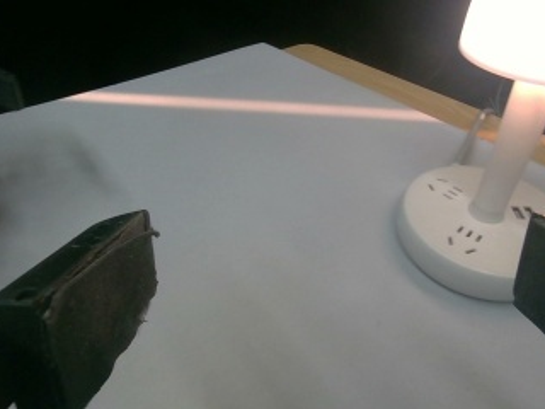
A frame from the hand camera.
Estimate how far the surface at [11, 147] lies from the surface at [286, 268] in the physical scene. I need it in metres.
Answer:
about 0.336 m
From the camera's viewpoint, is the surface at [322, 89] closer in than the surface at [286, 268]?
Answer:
nope
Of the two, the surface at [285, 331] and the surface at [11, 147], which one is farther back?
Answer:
the surface at [11, 147]
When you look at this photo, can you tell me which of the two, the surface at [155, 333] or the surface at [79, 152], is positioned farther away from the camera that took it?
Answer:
the surface at [79, 152]
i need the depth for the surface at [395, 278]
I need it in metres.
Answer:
about 0.254 m
